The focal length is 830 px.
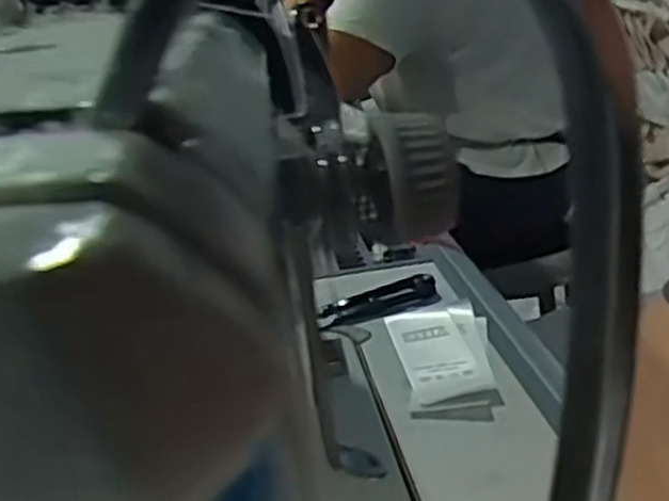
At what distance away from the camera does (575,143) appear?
52.96 inches

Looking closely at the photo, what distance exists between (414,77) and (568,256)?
0.41 metres

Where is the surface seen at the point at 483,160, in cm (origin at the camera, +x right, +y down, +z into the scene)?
(23.3, -14.0, 129.0)

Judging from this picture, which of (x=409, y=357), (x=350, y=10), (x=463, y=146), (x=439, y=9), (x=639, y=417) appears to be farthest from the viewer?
(x=463, y=146)

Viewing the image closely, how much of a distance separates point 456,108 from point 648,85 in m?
1.40

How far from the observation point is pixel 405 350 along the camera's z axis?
0.49m

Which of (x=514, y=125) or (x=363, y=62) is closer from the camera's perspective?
(x=363, y=62)

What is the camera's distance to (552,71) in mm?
1320

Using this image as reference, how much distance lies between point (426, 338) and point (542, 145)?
0.85 m

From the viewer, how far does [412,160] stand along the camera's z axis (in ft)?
4.03

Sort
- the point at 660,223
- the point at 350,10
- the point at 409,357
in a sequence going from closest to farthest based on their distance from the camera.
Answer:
the point at 409,357 < the point at 350,10 < the point at 660,223

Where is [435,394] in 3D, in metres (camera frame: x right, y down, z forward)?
(0.054, 0.076, 0.438)

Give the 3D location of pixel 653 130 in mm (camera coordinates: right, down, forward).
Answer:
(918, -345, 2392)

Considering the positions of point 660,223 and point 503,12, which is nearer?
point 503,12

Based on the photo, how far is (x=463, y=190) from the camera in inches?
50.86

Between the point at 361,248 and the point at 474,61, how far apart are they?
0.66 metres

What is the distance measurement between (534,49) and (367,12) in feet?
1.12

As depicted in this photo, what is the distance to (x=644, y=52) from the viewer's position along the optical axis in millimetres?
2485

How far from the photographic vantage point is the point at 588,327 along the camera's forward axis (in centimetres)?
129.3

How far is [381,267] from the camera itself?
60.3 cm

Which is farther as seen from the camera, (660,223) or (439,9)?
(660,223)

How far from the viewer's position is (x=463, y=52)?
3.979 feet

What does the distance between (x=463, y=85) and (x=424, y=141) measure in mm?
102
